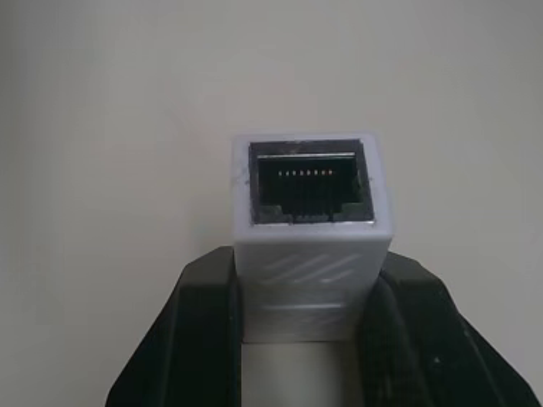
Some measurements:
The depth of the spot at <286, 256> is 7.7 cm.
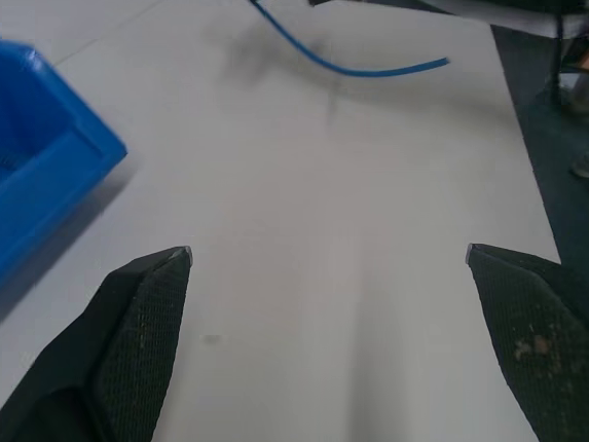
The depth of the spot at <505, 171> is 29.7 cm.
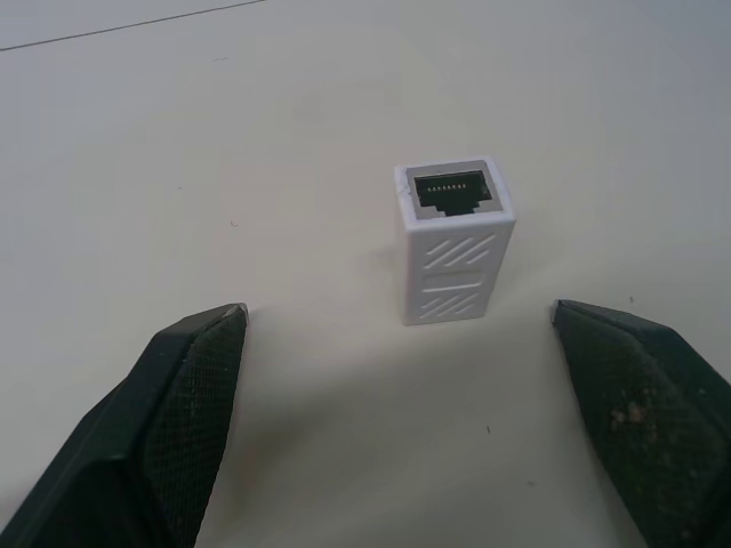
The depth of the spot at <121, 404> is 6.0 cm.
